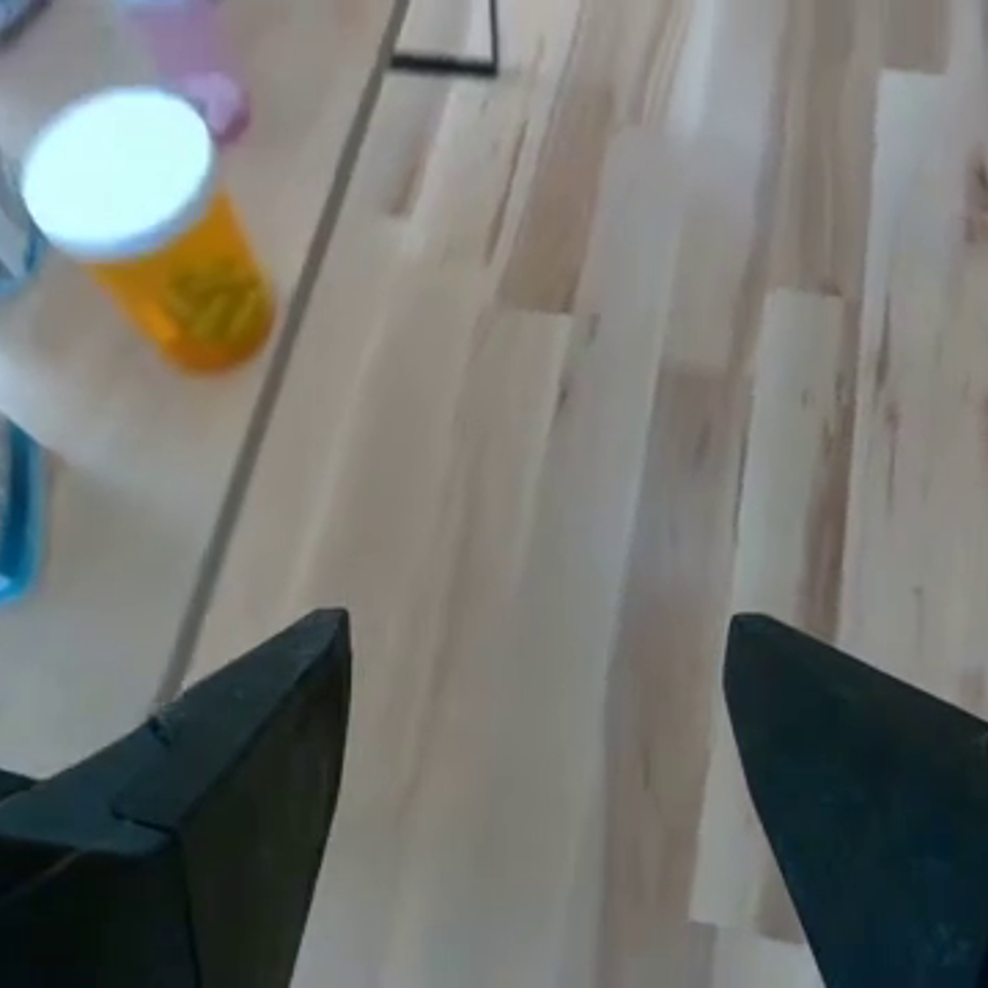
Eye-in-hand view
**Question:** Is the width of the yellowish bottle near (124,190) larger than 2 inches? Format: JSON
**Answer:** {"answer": false}

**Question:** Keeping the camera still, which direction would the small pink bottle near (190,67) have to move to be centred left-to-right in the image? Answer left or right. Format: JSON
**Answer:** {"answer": "right"}

